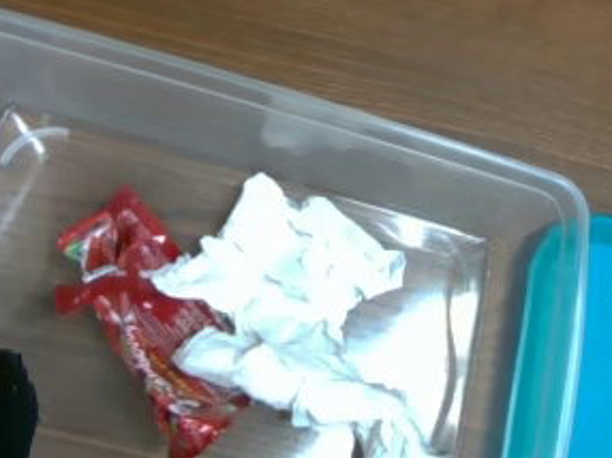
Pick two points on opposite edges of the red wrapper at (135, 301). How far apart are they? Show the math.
Real size: about 12.4 cm
Edge pixels: (78, 223), (226, 425)
Apparent size = sqrt((226 - 78)^2 + (425 - 223)^2) = 250 px
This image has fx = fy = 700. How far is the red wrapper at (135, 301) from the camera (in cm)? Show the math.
Depth = focal length * real size / apparent size = 700 * 12.4 / 250 = 34.7 cm
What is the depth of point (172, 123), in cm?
36.8
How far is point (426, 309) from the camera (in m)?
0.397
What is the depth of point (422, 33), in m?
0.460
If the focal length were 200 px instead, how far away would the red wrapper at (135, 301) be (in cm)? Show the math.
Depth = focal length * real size / apparent size = 200 * 12.4 / 250 = 9.9 cm
